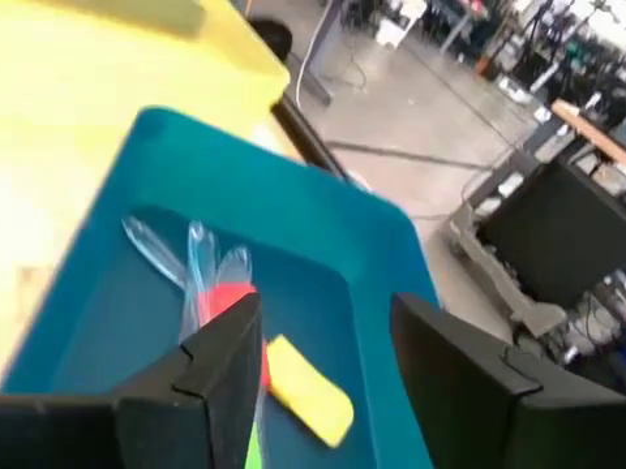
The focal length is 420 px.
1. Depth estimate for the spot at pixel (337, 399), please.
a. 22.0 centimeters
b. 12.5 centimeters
a.
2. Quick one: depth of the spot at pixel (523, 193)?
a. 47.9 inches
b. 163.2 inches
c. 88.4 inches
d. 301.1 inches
c.
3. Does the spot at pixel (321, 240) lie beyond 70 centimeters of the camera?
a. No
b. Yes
a.
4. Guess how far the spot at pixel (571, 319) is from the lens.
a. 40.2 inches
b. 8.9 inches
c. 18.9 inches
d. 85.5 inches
d.
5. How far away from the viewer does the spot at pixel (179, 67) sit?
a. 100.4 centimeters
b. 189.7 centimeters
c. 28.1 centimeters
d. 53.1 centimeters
c.
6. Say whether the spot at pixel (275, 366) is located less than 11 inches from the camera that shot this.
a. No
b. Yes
b.
